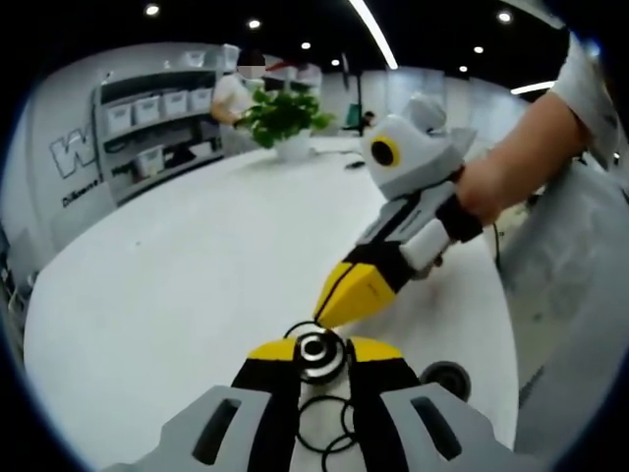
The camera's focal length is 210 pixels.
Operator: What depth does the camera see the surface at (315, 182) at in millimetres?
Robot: 513 mm
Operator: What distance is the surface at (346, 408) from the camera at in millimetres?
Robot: 106 mm
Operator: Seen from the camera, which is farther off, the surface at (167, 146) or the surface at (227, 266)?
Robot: the surface at (167, 146)
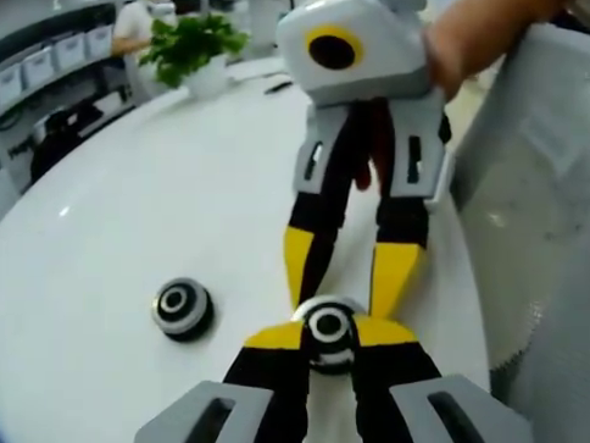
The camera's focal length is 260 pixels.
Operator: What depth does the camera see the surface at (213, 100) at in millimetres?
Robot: 670 mm
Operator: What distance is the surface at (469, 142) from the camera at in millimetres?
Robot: 212 mm
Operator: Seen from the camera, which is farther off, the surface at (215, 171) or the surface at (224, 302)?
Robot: the surface at (215, 171)
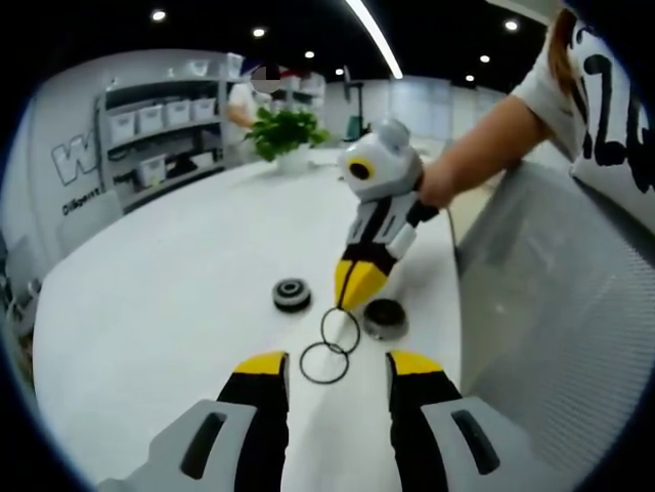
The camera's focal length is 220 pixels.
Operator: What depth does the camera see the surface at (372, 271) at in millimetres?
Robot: 189 mm
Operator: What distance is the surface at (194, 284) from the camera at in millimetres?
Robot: 263 mm
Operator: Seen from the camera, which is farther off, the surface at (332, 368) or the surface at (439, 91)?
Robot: the surface at (439, 91)
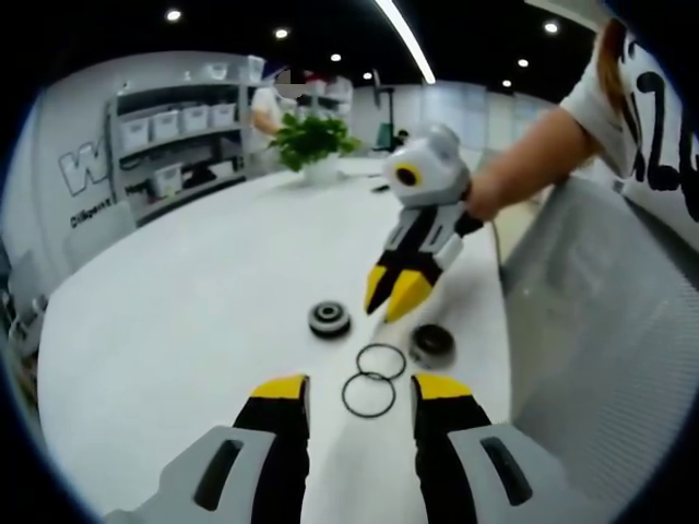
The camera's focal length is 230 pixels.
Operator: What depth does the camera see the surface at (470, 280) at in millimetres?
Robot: 298 mm
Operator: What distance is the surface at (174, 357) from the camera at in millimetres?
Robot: 183 mm
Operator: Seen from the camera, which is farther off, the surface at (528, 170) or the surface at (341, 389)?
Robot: the surface at (528, 170)
